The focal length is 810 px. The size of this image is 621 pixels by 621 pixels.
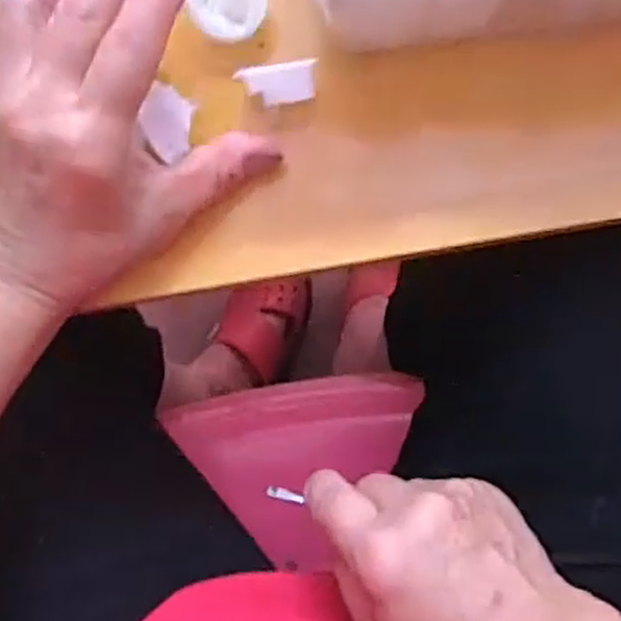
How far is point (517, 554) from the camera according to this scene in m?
0.304

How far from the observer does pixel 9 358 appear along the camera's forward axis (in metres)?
0.308

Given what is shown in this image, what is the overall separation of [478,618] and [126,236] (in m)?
0.195

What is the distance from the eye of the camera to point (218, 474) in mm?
545

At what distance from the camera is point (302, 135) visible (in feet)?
1.147

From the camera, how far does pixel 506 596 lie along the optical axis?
0.963 ft

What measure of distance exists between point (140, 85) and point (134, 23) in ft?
0.068

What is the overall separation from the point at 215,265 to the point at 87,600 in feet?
0.789

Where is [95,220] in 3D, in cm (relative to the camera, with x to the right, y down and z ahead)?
(-8.0, -3.3, 30.1)

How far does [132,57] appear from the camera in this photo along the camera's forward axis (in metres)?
0.288

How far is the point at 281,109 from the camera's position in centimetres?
34.1

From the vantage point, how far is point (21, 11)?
300 millimetres

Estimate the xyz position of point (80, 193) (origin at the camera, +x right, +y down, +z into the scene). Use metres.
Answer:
(-0.083, -0.042, 0.290)

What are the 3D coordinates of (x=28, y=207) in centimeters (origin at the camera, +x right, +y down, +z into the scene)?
(-10.4, -3.7, 29.8)

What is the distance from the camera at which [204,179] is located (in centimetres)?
32.3

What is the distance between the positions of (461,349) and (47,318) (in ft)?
0.749
